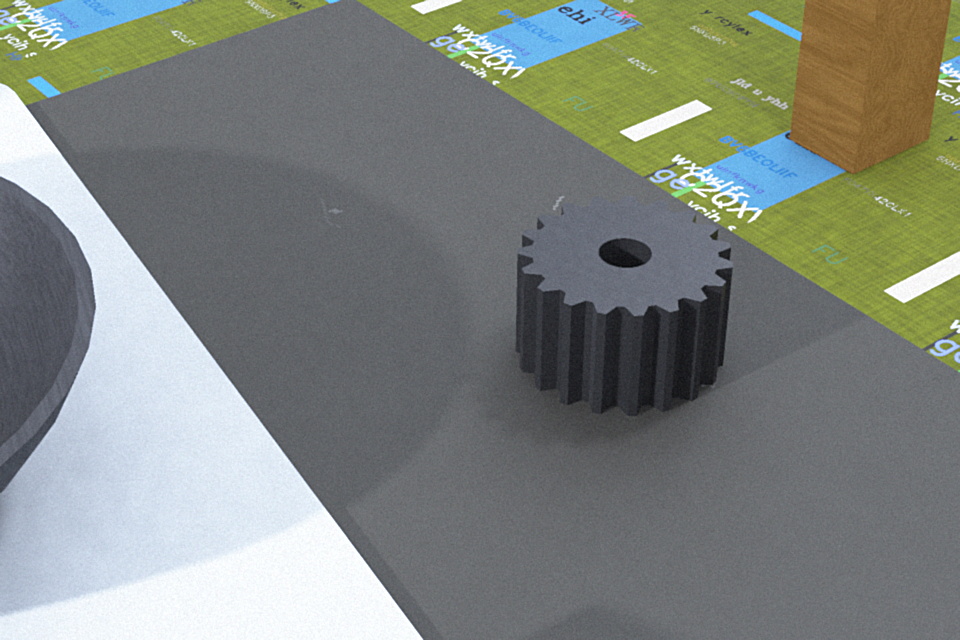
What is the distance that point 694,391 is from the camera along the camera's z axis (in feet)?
1.215

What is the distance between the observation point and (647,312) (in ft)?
1.170

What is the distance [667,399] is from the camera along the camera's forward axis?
1.205 feet

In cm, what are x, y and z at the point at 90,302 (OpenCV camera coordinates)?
(-6.8, -0.3, 33.4)

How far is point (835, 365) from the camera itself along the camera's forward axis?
0.381 m

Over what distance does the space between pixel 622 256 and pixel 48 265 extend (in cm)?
11.1

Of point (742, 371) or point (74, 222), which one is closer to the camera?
point (742, 371)

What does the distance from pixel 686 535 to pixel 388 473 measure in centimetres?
5.6

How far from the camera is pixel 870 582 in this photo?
1.085 ft

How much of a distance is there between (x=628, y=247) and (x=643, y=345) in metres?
0.025

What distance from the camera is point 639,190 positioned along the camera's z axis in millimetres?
434

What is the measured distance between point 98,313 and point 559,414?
0.098 metres

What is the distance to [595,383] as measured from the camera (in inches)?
14.34

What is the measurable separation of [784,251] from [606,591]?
1.559 m

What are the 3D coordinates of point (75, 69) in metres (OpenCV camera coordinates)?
(-0.456, -0.282, 2.152)

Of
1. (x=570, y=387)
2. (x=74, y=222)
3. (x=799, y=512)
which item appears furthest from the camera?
(x=74, y=222)

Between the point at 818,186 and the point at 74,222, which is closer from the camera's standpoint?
the point at 74,222

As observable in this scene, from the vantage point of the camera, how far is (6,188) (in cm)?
36.4

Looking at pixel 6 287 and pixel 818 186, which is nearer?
pixel 6 287

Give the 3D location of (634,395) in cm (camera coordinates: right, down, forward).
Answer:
(3.0, 1.4, 36.5)

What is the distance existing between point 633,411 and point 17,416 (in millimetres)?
115

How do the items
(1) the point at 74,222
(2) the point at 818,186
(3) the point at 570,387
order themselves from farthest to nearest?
1. (2) the point at 818,186
2. (1) the point at 74,222
3. (3) the point at 570,387

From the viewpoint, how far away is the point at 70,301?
1.113 ft
